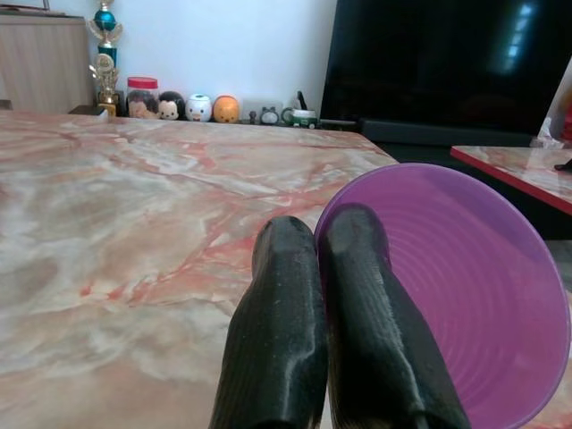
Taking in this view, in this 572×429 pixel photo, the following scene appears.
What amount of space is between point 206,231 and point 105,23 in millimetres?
1205

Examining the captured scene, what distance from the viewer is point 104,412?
209mm

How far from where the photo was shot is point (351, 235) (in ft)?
0.28

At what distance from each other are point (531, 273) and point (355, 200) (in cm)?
5.8

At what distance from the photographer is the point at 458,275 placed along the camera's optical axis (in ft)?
0.41

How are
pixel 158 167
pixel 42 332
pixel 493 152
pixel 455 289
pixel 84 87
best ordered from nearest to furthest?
1. pixel 455 289
2. pixel 42 332
3. pixel 158 167
4. pixel 493 152
5. pixel 84 87

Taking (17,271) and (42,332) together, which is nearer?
(42,332)

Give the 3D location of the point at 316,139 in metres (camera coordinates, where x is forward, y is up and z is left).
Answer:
(0.805, 0.166, -0.066)

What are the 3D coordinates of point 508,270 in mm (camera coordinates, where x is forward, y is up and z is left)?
(115, -18, -71)

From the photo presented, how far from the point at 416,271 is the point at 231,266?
0.24 m

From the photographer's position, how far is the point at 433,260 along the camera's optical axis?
131 millimetres

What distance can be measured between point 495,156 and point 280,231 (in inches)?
37.01

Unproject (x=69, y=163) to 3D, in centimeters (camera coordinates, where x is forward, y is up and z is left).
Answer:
(53.0, 7.6, 31.8)

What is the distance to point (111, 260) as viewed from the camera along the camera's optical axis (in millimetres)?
332

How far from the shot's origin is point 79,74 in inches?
46.60

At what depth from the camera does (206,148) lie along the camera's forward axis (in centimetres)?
65.3

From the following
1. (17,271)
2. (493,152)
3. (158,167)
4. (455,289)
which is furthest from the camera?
(493,152)

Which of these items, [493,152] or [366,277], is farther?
[493,152]

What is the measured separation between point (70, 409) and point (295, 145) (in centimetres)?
61.2

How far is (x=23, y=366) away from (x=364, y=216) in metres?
0.25

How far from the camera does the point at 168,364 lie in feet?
0.79

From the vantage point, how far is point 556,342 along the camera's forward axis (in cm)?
9.9

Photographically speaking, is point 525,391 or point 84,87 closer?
point 525,391
